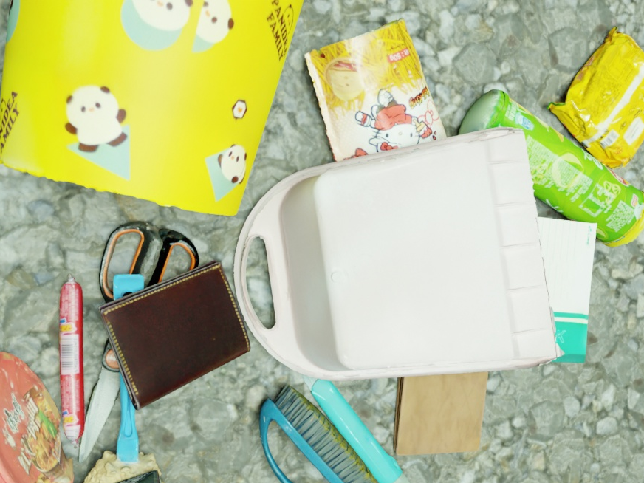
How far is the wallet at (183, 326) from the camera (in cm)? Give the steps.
Endpoints: (117, 359), (239, 310)
Actual size ≈ 11.9 cm
Size in the image = √((239 - 117)² + (359 - 310)²) = 131 px
Focal length ≈ 680 px
Depth = focal length · actual size / size in the image = 680 · 11.9 / 131 = 61.8 cm
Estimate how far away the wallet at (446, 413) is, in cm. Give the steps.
Endpoints: (395, 413), (483, 412)
Actual size ≈ 9.5 cm
Size in the image = √((483 - 395)² + (413 - 412)²) = 88 px
Depth = focal length · actual size / size in the image = 680 · 9.5 / 88 = 73.4 cm
